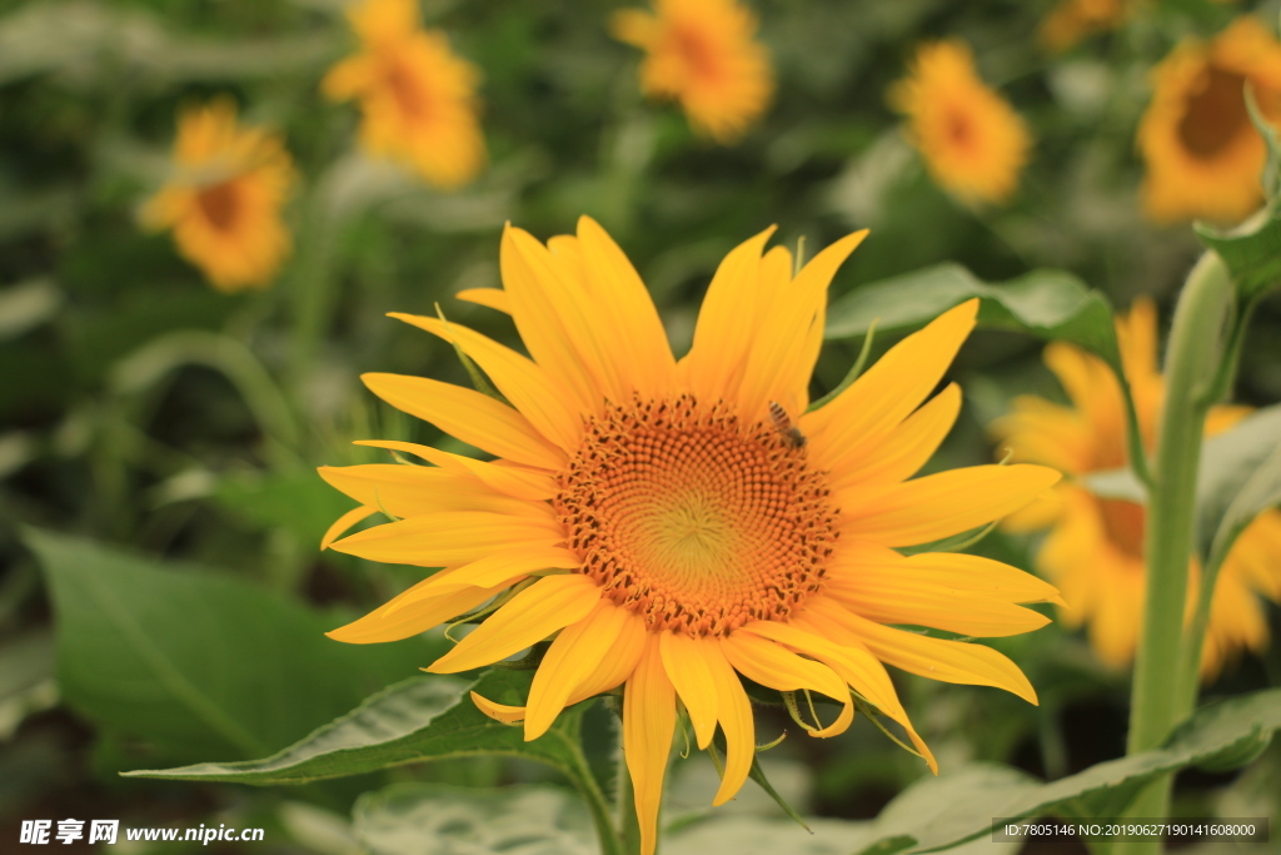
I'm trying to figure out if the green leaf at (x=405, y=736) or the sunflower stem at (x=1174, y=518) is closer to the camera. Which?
The green leaf.
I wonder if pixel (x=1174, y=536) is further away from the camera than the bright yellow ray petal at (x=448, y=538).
Yep.
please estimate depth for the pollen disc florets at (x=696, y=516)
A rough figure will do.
0.45m.
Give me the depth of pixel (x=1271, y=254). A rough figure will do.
0.45m.
